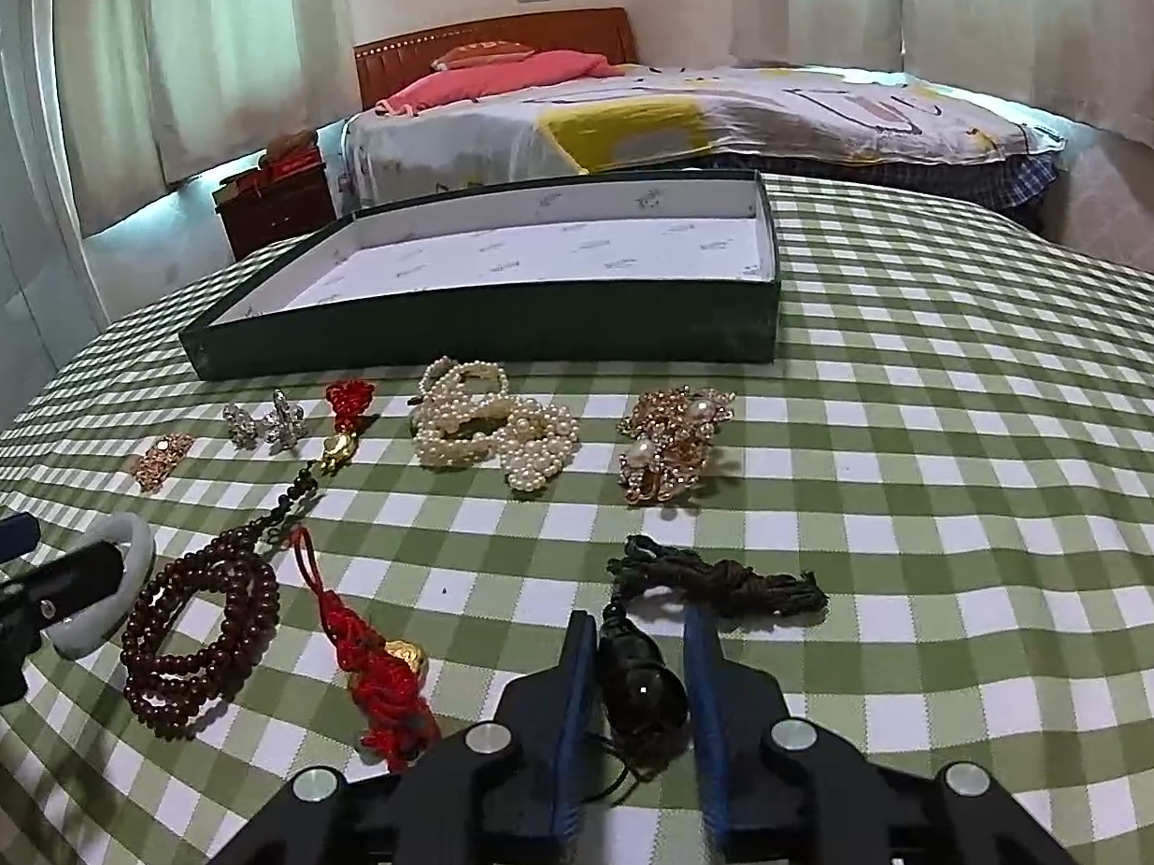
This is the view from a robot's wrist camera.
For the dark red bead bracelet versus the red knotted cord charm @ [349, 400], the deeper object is the red knotted cord charm.
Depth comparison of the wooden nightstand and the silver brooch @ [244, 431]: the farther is the wooden nightstand.
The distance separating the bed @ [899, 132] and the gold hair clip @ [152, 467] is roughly 1.126 metres.
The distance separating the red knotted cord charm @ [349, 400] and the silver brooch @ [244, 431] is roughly 0.065 metres.
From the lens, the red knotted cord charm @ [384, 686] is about 0.114 metres away.
